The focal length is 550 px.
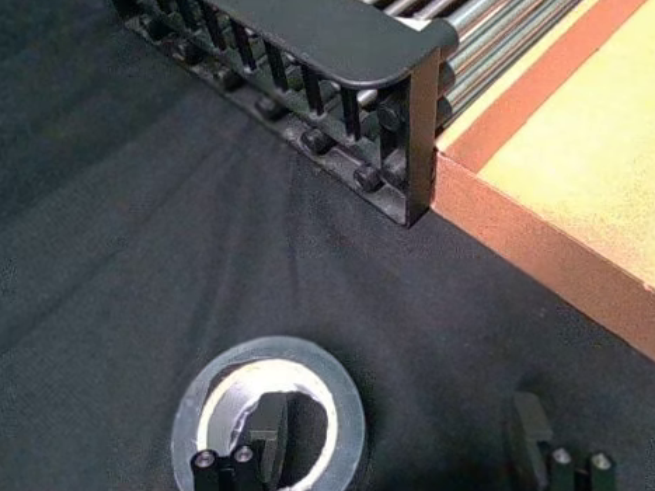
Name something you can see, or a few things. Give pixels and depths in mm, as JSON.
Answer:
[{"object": "silver tape", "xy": [335, 383], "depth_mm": 173}]

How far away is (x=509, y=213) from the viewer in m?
0.19

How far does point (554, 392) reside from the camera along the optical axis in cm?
18.4

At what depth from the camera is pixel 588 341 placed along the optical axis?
0.628 ft

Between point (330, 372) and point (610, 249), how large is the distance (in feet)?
0.40

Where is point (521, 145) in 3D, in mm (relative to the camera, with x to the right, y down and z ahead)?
(87, -45, 242)

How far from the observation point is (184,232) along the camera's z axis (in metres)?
0.24

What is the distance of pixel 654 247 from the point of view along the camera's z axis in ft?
0.68

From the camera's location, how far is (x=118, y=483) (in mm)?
190

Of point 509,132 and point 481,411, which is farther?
point 509,132

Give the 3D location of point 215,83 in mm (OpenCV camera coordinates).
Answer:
(-55, -81, 280)

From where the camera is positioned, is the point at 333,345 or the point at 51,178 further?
the point at 51,178

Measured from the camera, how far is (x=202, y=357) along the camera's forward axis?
0.21 m

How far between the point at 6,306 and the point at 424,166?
6.93 inches

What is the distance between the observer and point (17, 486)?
19.5 centimetres

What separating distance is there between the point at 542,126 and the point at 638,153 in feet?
0.14

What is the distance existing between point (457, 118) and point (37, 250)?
184 millimetres

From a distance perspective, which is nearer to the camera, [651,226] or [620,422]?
[620,422]
